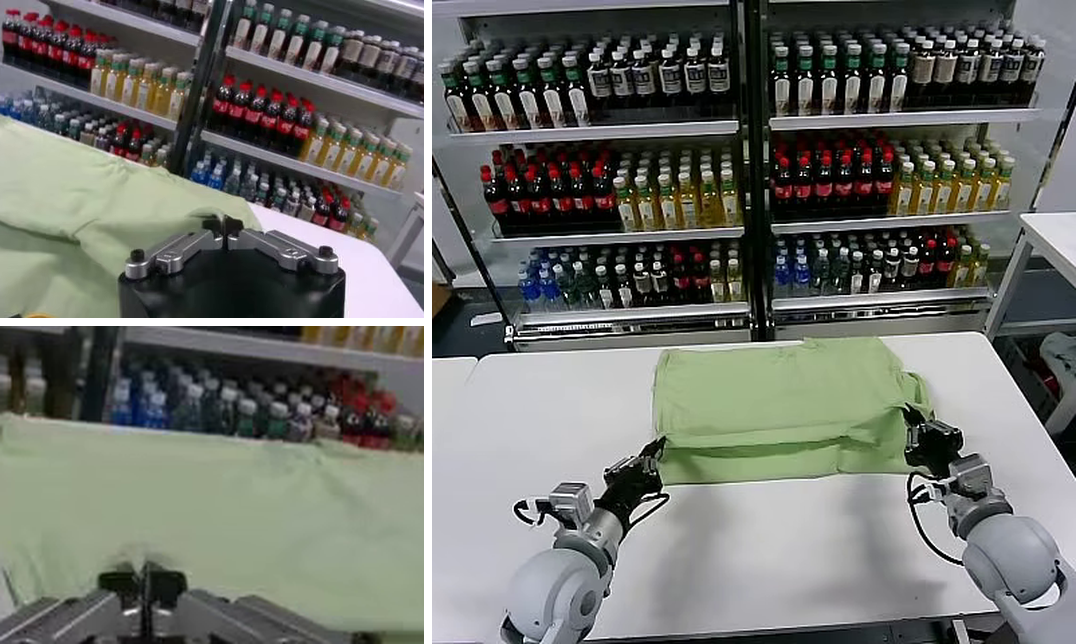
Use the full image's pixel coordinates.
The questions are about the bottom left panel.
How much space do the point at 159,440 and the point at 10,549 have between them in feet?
0.715

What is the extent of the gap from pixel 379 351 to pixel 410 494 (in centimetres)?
98.6

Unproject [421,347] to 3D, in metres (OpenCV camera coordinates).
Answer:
(0.475, -0.321, 1.519)

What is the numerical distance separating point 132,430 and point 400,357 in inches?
43.55

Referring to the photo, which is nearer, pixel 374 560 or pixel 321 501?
pixel 374 560

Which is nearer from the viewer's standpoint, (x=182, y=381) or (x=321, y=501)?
(x=321, y=501)

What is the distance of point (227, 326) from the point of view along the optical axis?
132.8 centimetres

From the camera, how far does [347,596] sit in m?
0.400

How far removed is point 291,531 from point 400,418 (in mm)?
1223

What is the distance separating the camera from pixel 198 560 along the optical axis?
38.8 centimetres

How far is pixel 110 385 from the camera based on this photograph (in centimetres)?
117.8

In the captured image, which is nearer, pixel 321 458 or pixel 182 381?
pixel 321 458

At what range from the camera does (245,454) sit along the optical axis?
0.553 meters

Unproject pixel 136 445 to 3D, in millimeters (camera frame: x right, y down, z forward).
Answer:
(-63, -33, 509)

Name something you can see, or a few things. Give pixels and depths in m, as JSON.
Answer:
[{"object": "shirt", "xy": [347, 526], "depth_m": 0.485}]

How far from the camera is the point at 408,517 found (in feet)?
1.733

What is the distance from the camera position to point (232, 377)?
1590mm

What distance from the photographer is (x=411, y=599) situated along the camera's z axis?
0.417 meters
